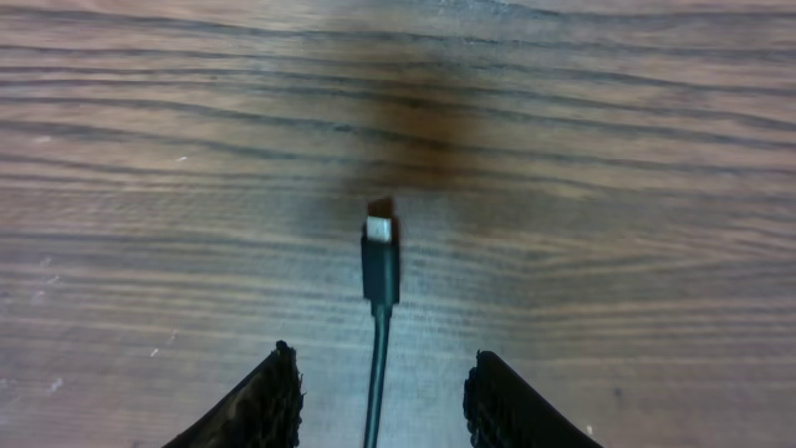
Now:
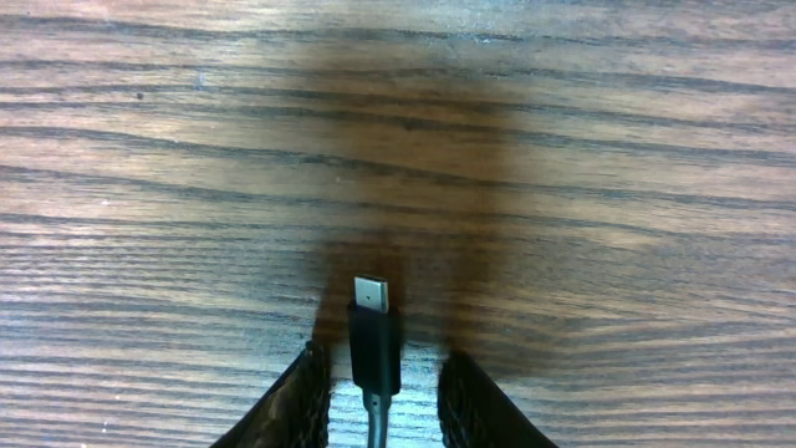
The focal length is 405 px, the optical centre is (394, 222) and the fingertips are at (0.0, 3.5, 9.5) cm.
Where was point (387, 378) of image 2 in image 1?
[393, 293]
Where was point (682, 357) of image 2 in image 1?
[611, 282]
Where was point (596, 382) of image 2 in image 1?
[549, 301]
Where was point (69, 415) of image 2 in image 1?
[144, 326]
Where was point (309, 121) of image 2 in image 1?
[340, 99]
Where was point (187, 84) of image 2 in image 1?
[250, 69]
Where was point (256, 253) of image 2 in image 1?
[297, 199]
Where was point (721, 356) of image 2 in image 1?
[640, 281]
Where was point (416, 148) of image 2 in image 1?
[418, 121]
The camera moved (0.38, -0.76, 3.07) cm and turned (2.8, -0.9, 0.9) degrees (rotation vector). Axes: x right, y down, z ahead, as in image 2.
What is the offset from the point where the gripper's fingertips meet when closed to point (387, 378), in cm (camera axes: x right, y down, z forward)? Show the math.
Same point in image 1: (393, 293)
Lens distortion: small
Without the rotation = (393, 293) rotated by (-2.8, 0.9, -0.9) degrees = (401, 314)
Disparity in y = 314 − 378 = -64 px
Pixels from centre = 314 − 222 = 92 px
Depth = (focal length × move down − pixels from centre × move ahead) ÷ disparity = (405 × (-0.76) − 92 × 3.07) ÷ (-64) = (-307.8 − 282.44) ÷ (-64) = -590.24 ÷ (-64) = 9.2 cm
Right of the camera = (x − centre x) × depth ÷ focal length = (387 − 394) × 9.2 ÷ 405 = -0.2 cm
Down from the camera = (y − centre y) × depth ÷ focal length = (378 − 222) × 9.2 ÷ 405 = 3.5 cm
Offset = (right, down, depth) − fingertips = (-0.2, 3.5, 9.2) − (0.0, 3.5, 9.5) = (-0.2, 0.0, -0.3) cm
Between the fingers? yes
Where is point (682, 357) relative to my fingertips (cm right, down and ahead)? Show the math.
Same point in image 1: (611, 282)
Lens distortion: small
Without the rotation = (611, 282) rotated by (-2.8, 0.9, -0.9) degrees = (622, 299)
Disparity in x = 622 − 682 = -60 px
Pixels from centre = 622 − 394 = 228 px
Depth = (focal length × move right − pixels from centre × move ahead) ÷ disparity = (405 × 0.38 − 228 × 3.07) ÷ (-60) = (153.9 − 699.96) ÷ (-60) = -546.06 ÷ (-60) = 9.1 cm
Right of the camera = (x − centre x) × depth ÷ focal length = (682 − 394) × 9.1 ÷ 405 = 6.5 cm
Down from the camera = (y − centre y) × depth ÷ focal length = (357 − 222) × 9.1 ÷ 405 = 3.0 cm
Offset = (right, down, depth) − fingertips = (6.5, 3.0, 9.1) − (0.0, 3.5, 9.5) = (6.5, -0.5, -0.4) cm
Between the fingers? no
